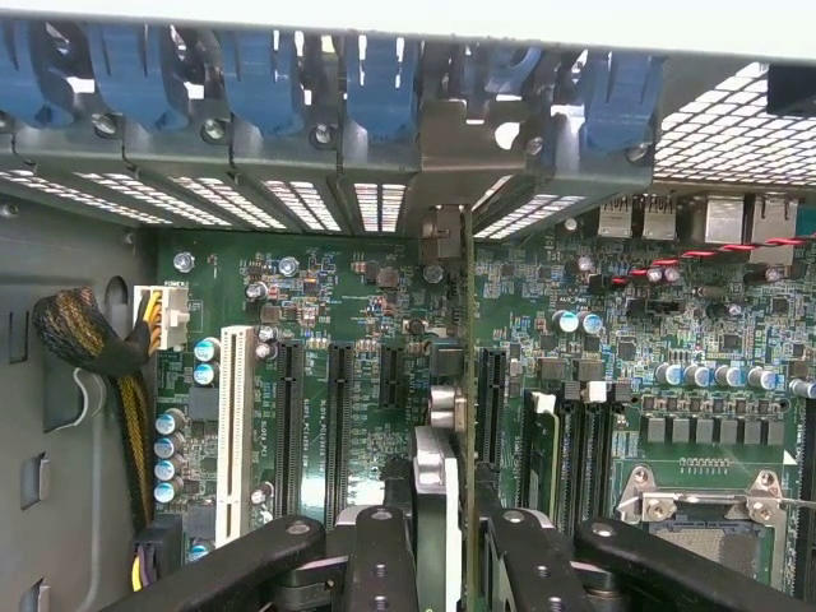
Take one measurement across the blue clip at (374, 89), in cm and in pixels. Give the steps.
Actual size ≈ 1.1 cm
Edge pixels: (347, 89), (413, 89)
Size in the image = 413 - 347 = 66 px
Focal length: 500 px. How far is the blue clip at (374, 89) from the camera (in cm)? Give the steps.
Depth = focal length * actual size / size in the image = 500 * 1.1 / 66 = 8.3 cm
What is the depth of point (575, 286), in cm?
21.2
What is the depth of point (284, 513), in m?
0.21
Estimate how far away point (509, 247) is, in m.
0.21
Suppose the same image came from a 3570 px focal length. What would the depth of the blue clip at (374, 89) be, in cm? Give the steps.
Depth = focal length * actual size / size in the image = 3570 * 1.1 / 66 = 59.5 cm
